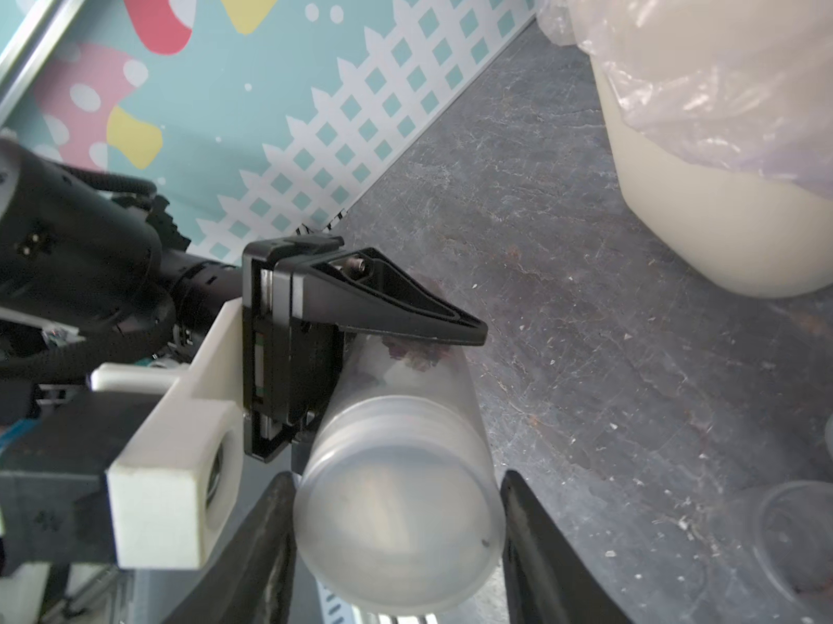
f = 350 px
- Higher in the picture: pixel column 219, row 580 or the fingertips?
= the fingertips
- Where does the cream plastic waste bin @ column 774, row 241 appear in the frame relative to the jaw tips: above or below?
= above
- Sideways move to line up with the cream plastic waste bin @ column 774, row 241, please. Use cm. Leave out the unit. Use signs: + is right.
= 22.4
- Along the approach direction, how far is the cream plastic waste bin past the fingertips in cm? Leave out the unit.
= 14.3
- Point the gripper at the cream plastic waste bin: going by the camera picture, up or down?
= up
